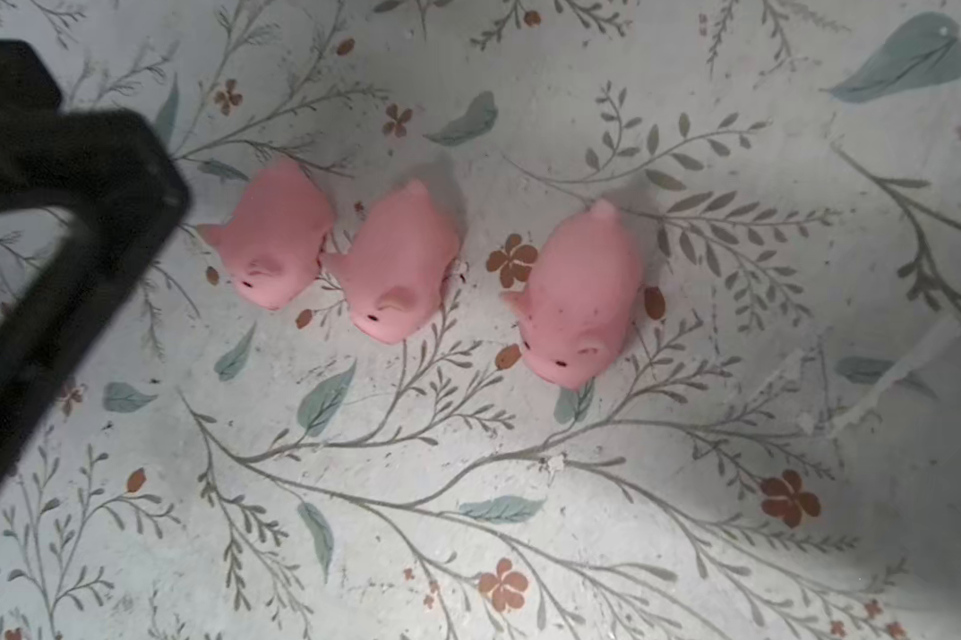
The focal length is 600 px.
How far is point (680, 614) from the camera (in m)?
0.169
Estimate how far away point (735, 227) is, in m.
0.173
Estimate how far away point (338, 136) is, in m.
0.225
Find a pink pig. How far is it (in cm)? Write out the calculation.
Pixel: (572, 309)
Endpoints: (529, 366), (630, 236)
Apparent span = sqrt((630 - 529)^2 + (366 - 236)^2) = 165 px
True span ≈ 4.3 cm
Distance = focal length * true span / apparent span = 600 * 4.3 / 165 = 15.6 cm
